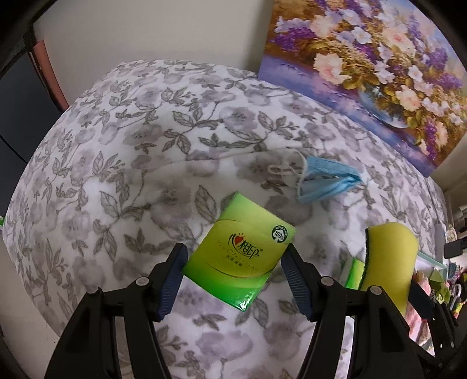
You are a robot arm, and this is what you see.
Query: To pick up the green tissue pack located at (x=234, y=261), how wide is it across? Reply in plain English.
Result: The breadth of the green tissue pack located at (x=234, y=261) is about 4.4 cm.
